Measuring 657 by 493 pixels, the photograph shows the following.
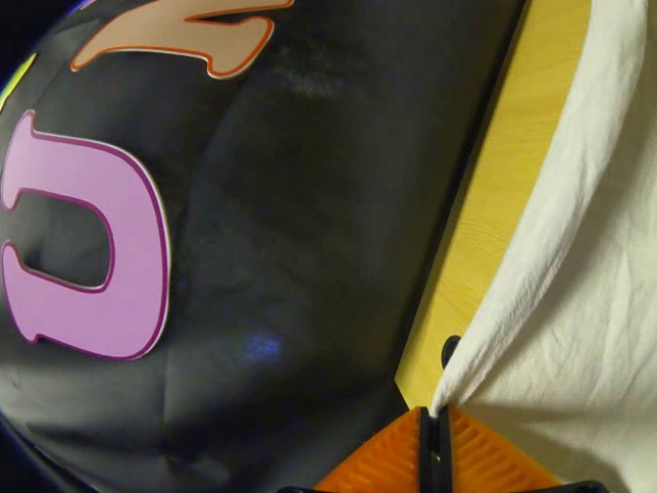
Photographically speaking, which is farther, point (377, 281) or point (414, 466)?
point (377, 281)

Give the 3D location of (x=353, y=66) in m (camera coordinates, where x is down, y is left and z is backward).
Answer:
(-0.247, -0.011, -0.347)

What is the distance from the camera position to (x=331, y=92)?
348 millimetres

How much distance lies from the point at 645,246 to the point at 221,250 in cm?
36.5

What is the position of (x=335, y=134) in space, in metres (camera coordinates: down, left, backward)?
(-0.144, 0.000, -0.357)

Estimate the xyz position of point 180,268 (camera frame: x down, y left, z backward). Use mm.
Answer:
(24, 168, -337)

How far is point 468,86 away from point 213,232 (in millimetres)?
388

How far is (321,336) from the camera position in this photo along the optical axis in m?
0.393

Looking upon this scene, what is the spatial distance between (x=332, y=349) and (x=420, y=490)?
344 millimetres

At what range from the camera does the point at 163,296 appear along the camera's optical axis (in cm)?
33.4

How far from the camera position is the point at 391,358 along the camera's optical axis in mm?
425

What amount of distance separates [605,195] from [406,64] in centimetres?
34.4

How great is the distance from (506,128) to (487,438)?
15.51 inches

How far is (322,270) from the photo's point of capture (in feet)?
1.252

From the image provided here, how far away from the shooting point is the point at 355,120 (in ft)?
1.179

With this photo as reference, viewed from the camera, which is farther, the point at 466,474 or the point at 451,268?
the point at 451,268

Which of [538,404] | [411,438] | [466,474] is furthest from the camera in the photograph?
[538,404]

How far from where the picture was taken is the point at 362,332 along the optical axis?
0.409 metres

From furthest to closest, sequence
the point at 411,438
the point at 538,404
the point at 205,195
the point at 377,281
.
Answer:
the point at 377,281
the point at 205,195
the point at 538,404
the point at 411,438

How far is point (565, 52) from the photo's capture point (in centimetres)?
25.0

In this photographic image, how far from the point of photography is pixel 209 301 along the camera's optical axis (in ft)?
1.155

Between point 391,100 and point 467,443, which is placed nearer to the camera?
point 467,443

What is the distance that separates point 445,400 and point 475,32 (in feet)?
1.728
